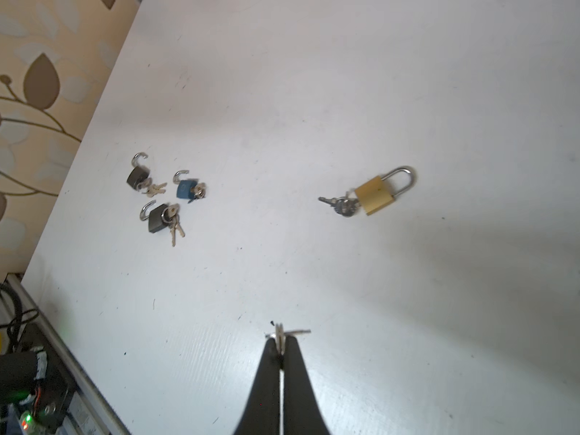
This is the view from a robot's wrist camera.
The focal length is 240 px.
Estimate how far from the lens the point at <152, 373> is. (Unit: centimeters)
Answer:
28
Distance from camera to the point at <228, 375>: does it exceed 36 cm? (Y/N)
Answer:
N.
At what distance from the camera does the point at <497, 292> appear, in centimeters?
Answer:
17
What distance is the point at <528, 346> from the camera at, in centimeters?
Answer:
15
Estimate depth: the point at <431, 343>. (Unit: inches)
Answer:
7
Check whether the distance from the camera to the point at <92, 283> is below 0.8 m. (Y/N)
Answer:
Y.
